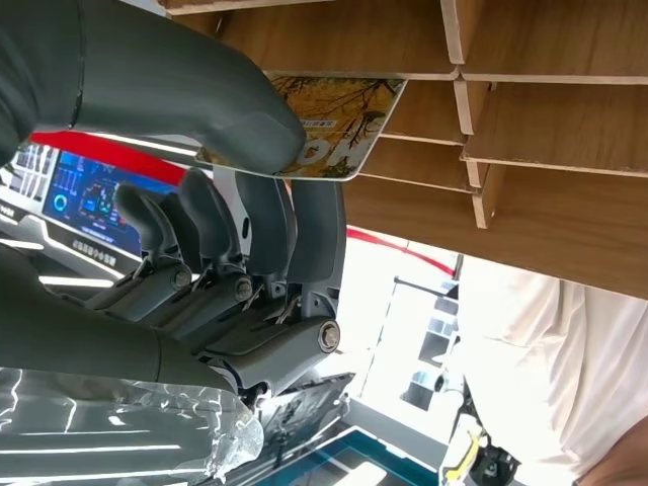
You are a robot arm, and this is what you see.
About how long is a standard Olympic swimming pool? 50 metres
Find the distance between the card at (342, 133) and the camera. around 0.134 m
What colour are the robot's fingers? The robot's fingers are dark grey.
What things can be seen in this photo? A robot hand, a card, wooden compartments, a blue display screen, clear plastic, and part of a person in pale clothing
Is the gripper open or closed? Closed on a thin card
Tell me the distance from the camera to pixel (381, 450). around 3.209 m
